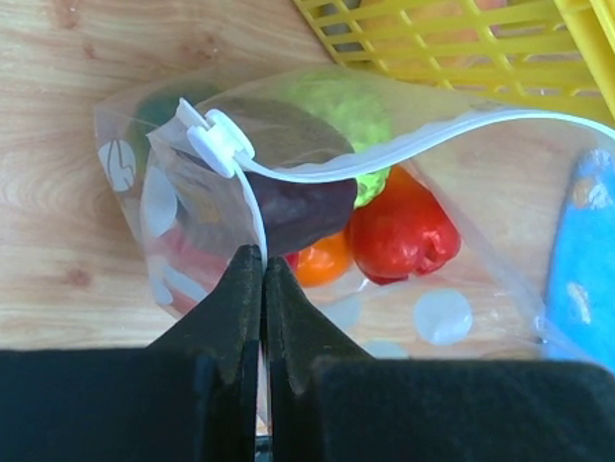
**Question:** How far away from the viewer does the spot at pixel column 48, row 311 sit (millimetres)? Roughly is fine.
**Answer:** About 327 mm

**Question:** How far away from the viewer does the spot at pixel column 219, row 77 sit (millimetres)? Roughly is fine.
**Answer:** About 352 mm

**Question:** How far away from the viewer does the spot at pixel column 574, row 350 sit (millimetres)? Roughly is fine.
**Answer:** About 543 mm

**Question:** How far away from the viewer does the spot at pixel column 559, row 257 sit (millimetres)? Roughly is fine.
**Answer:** About 519 mm

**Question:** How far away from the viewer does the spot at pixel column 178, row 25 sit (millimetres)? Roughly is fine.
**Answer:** About 336 mm

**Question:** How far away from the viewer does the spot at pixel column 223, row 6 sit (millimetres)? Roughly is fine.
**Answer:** About 348 mm

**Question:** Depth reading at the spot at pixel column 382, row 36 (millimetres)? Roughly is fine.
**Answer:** About 304 mm

